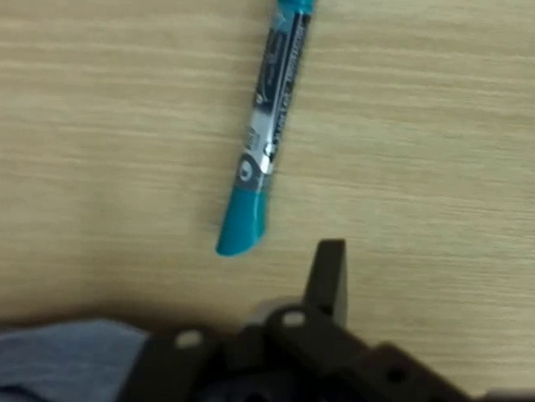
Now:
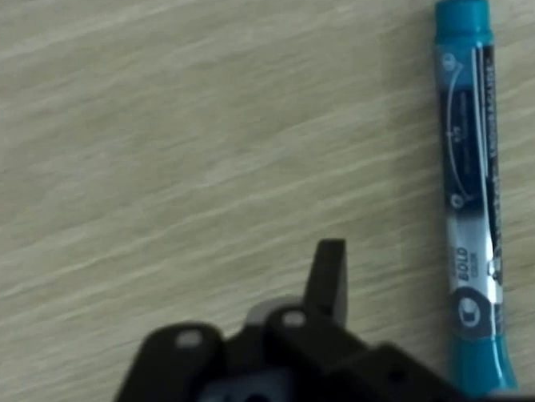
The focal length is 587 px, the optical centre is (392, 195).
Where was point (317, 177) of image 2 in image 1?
[183, 51]
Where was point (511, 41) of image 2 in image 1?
[327, 19]
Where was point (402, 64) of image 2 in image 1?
[258, 5]
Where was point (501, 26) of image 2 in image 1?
[324, 8]
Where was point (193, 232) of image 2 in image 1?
[91, 53]
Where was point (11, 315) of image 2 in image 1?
out of view
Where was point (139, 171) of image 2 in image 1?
[70, 0]
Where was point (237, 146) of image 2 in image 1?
[138, 11]
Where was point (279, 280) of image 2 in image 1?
[136, 107]
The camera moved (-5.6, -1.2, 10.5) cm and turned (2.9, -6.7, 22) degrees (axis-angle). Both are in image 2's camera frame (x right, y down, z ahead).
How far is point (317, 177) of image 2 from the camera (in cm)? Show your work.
Same point in image 1: (183, 51)
Lens distortion: small
Corrected for the turn = (183, 51) rotated by (-2.9, 6.7, -22) degrees = (226, 158)
Disparity in x = 226 − 317 = -91 px
Pixels from centre = 226 − 392 = -166 px
Depth = (focal length × move right − pixels from centre × move ahead) ÷ disparity = (587 × (-5.6) − (-166) × 10.5) ÷ (-91) = (-3287.2 − (-1743)) ÷ (-91) = -1544.2 ÷ (-91) = 17.0 cm
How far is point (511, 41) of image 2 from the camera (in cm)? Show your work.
Same point in image 1: (327, 19)
Lens distortion: small
Corrected for the turn = (327, 19) rotated by (-2.9, 6.7, -22) degrees = (341, 75)
Disparity in x = 341 − 511 = -170 px
Pixels from centre = 341 − 392 = -51 px
Depth = (focal length × move right − pixels from centre × move ahead) ÷ disparity = (587 × (-5.6) − (-51) × 10.5) ÷ (-170) = (-3287.2 − (-535.5)) ÷ (-170) = -2751.7 ÷ (-170) = 16.2 cm
